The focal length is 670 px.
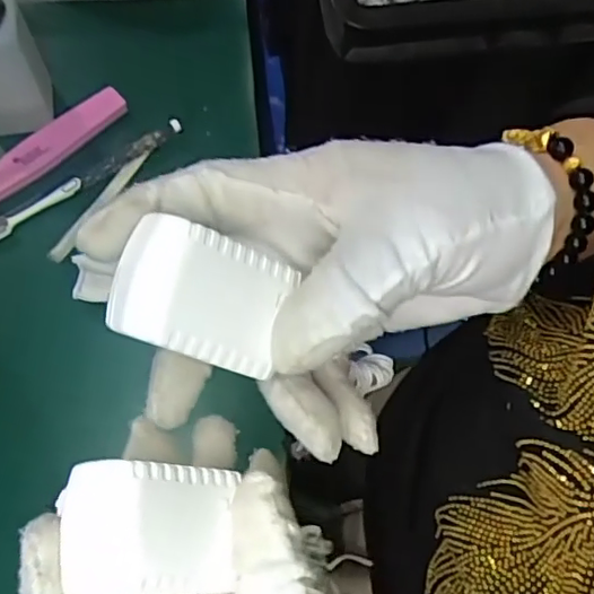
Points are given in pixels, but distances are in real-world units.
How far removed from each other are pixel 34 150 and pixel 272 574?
1.516 ft

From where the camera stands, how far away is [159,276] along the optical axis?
0.194 metres

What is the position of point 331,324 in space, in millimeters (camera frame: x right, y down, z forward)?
(10, 8, 203)

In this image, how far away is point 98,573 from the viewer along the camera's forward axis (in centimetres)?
18.0

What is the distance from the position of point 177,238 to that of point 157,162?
0.393 metres

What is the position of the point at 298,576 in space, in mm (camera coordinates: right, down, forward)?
(0, 83, 195)

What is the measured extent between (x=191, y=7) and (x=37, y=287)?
0.945 ft

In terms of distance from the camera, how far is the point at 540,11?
46.1 cm

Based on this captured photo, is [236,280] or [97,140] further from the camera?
[97,140]

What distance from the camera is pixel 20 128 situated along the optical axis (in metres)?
0.557

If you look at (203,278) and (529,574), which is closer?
(203,278)

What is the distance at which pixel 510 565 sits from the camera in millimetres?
231

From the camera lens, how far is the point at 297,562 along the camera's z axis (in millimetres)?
198

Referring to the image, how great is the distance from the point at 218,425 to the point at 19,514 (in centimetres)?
37.1

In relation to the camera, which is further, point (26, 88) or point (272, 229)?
point (26, 88)

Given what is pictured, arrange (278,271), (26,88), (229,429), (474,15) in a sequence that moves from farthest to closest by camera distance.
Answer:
1. (26,88)
2. (474,15)
3. (229,429)
4. (278,271)

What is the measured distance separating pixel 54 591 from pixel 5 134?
0.472 meters

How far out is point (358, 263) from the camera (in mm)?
200

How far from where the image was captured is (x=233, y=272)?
0.204 m

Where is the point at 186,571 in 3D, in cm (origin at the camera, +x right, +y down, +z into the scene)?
(-3.2, 8.1, 19.1)

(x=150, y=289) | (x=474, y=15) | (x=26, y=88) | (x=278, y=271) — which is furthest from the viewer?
(x=26, y=88)

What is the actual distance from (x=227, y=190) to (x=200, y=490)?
0.315 feet

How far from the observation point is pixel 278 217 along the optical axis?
224 millimetres
